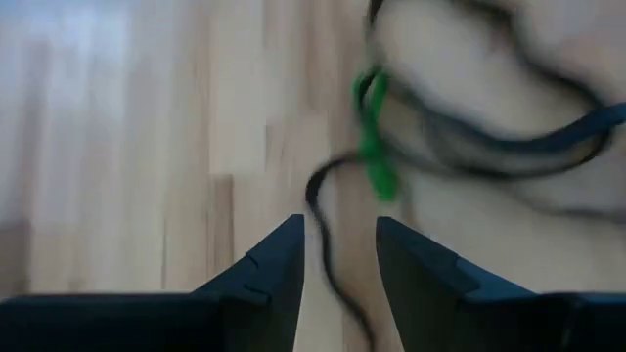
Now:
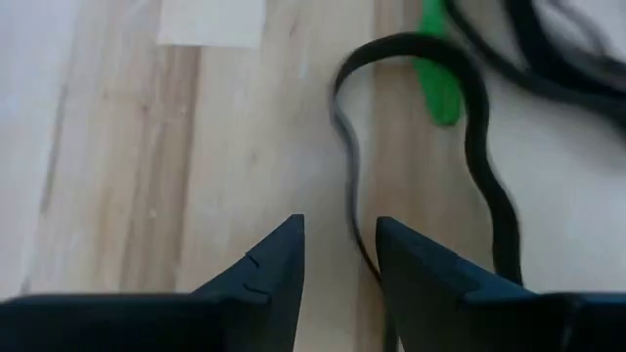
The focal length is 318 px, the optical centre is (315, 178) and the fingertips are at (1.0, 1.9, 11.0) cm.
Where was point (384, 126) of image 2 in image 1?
[346, 208]
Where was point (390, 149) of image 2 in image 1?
[352, 223]
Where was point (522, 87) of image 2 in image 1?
[436, 176]
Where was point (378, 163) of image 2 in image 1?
[344, 233]
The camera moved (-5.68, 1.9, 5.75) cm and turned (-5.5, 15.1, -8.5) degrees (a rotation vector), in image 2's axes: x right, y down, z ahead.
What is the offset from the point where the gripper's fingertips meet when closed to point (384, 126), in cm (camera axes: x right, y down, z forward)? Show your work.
Match in image 1: (346, 208)
Lens distortion: small
Without the rotation = (346, 208) rotated by (5.5, -15.1, 8.5) degrees = (259, 175)
Parallax in x = 259 - 384 = -125 px
Pixels from centre = 259 - 315 = -56 px
Depth = (focal length · move right - pixels from centre · move ahead) / parallax = (318 · (-5.68) - (-56) · 5.75) / (-125) = (-1806.24 - (-322)) / (-125) = -1484.24 / (-125) = 11.9 cm
Right of the camera = (x - centre x) · depth / focal length = (384 - 315) · 11.9 / 318 = 2.6 cm
Down from the camera = (y - centre y) · depth / focal length = (126 - 178) · 11.9 / 318 = -1.9 cm
Offset = (right, down, depth) - fingertips = (2.6, -1.9, 11.9) - (1.0, 1.9, 11.0) = (1.6, -3.8, 0.9) cm
Would the fingertips close on that exact spot? no
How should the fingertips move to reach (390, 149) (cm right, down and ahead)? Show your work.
Match in image 1: (352, 223)
Lens distortion: small
Without the rotation = (352, 223) rotated by (5.5, -15.1, 8.5) degrees = (263, 191)
Parallax in x = 263 - 390 = -127 px
Pixels from centre = 263 - 315 = -52 px
Depth = (focal length · move right - pixels from centre · move ahead) / parallax = (318 · (-5.68) - (-52) · 5.75) / (-127) = (-1806.24 - (-299)) / (-127) = -1507.24 / (-127) = 11.9 cm
Right of the camera = (x - centre x) · depth / focal length = (390 - 315) · 11.9 / 318 = 2.8 cm
Down from the camera = (y - centre y) · depth / focal length = (149 - 178) · 11.9 / 318 = -1.1 cm
Offset = (right, down, depth) - fingertips = (2.8, -1.1, 11.9) - (1.0, 1.9, 11.0) = (1.8, -3.0, 0.9) cm
Would the fingertips close on that exact spot? no
